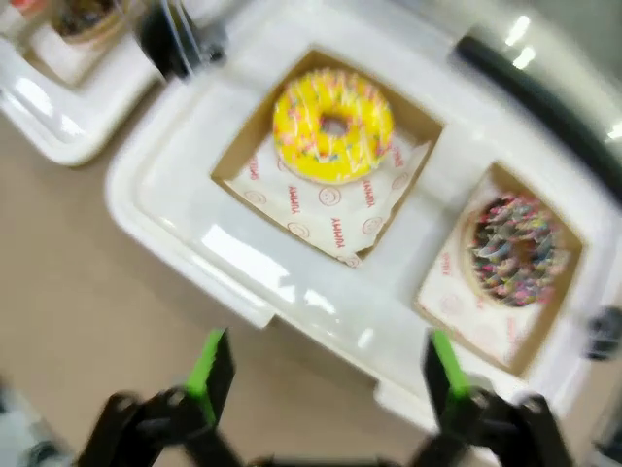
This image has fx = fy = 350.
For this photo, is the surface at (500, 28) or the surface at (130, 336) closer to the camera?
The surface at (130, 336) is closest.
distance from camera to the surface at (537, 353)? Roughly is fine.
About 0.25 m.
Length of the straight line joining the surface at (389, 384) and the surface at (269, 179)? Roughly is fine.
Somewhere around 0.19 m.
